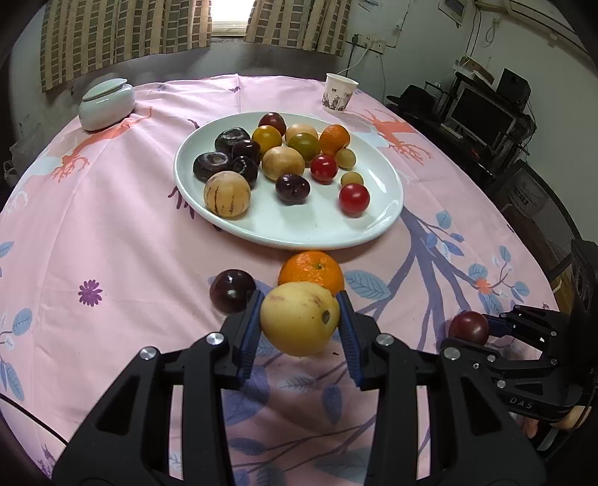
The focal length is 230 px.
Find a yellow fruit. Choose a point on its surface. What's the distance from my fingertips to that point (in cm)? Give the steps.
Where the fingertips would meet: at (298, 297), depth ≈ 13.1 cm
Yellow fruit: at (299, 318), depth ≈ 9.1 cm
Forward = object depth − fingertip depth = 9.1 − 13.1 = -4.0 cm
Right of the fingertips ≈ 0.1 cm
Down from the fingertips ≈ -0.1 cm
Straight-line distance = √(forward² + right² + down²) = √((-4.0)² + 0.1² + (-0.1)²) = 4.0 cm
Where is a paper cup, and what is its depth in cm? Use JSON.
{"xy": [338, 94], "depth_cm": 41.1}
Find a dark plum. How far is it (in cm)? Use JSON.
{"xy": [232, 292], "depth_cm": 14.2}
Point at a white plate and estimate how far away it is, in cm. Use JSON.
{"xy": [336, 243], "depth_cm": 16.8}
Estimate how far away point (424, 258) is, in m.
0.223
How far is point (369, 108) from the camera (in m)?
0.511
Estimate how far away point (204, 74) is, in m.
0.828
